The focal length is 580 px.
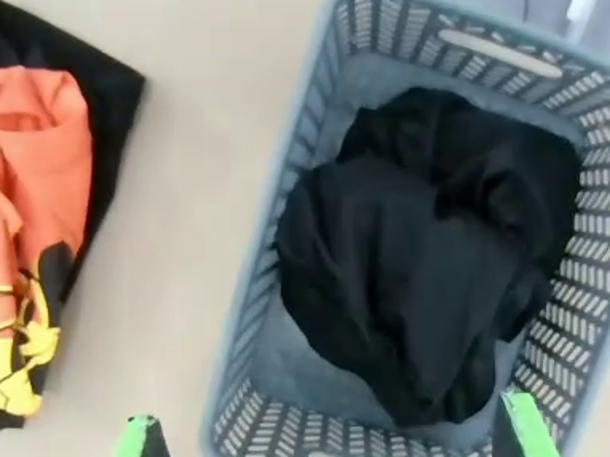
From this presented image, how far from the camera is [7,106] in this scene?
364mm

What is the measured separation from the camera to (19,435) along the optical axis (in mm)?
468

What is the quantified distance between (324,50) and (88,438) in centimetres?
37.4

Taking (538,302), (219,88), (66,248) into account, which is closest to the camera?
(538,302)

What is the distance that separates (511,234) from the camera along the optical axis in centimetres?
37.0

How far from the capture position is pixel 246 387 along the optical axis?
427mm

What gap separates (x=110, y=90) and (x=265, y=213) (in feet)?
0.607

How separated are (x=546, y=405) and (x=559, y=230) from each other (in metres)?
0.124

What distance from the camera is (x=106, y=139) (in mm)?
415

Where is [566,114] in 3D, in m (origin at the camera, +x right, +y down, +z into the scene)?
(0.201, -0.092, 0.415)

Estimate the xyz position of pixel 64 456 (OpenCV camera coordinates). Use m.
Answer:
(-0.221, 0.200, 0.466)

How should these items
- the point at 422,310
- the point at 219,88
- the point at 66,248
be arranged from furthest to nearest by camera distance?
the point at 219,88
the point at 66,248
the point at 422,310

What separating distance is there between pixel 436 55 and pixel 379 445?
28.9 cm

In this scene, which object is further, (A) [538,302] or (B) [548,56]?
(A) [538,302]

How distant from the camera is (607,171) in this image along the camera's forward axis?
373 millimetres

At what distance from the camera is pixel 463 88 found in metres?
0.428

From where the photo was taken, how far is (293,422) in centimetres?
41.4

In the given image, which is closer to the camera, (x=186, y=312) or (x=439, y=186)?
(x=439, y=186)

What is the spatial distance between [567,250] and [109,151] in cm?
35.2

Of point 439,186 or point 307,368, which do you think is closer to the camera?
point 439,186

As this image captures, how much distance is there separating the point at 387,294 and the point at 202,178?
0.187 m

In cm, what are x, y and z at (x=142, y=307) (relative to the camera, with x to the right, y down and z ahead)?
(-13.1, 6.2, 45.3)

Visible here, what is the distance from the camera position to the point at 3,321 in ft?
1.245
